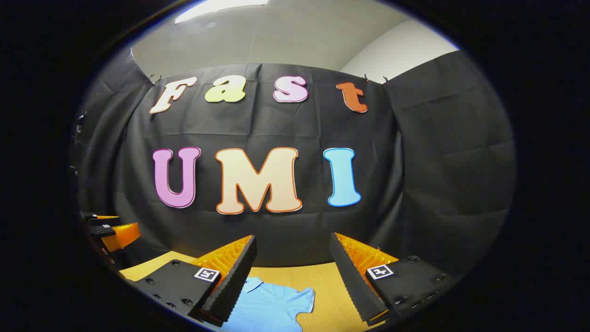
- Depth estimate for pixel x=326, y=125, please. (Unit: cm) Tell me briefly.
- Somewhere near 74.2 centimeters.
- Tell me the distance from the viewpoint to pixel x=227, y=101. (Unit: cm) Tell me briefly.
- About 64.2 centimeters.
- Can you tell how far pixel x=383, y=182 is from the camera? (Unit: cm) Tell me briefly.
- I'd say 69.8 centimeters.
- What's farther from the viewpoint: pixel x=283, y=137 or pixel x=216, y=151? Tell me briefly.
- I'd go with pixel x=283, y=137.
